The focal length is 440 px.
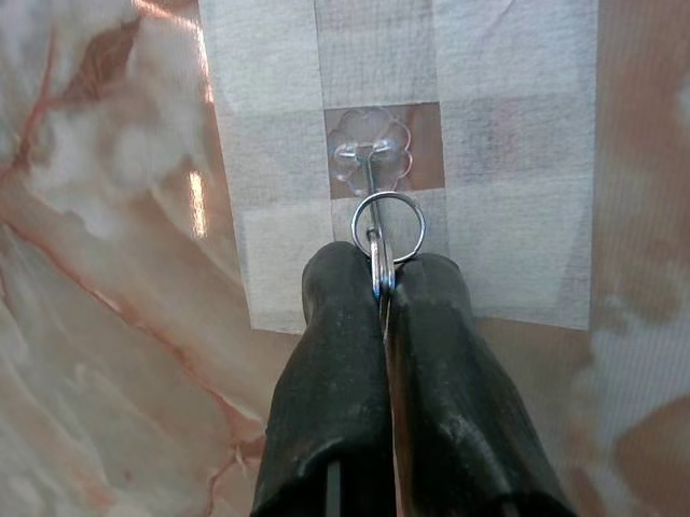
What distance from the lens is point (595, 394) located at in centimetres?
11.7

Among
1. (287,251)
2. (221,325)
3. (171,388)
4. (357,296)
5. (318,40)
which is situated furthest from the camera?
(171,388)

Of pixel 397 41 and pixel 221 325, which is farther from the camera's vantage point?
pixel 221 325

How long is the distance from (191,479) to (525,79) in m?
0.20

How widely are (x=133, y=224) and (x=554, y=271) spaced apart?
0.440 ft

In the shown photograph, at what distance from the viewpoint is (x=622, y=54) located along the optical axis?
0.299 feet

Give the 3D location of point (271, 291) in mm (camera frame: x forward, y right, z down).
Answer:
(139, -25, 11)

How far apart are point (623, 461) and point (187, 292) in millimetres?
145

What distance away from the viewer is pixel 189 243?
145mm

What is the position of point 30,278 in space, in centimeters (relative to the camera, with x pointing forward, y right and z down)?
(18.1, -13.3, 0.9)

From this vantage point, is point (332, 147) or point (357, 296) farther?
point (332, 147)

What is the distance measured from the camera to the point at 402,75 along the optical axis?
0.10 m

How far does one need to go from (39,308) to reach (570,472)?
0.690ft

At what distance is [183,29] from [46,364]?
16.6 cm

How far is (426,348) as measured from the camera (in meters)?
0.07

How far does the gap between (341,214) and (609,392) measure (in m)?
0.09

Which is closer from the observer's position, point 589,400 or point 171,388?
point 589,400

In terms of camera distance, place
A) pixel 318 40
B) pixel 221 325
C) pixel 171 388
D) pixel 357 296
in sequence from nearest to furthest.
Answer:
pixel 357 296
pixel 318 40
pixel 221 325
pixel 171 388

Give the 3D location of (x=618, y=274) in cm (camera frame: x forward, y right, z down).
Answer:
(10.5, 6.5, 0.4)

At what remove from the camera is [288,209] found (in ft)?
0.41

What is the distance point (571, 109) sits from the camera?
97 millimetres

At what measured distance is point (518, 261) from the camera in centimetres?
11.1

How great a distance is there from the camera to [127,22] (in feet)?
0.41
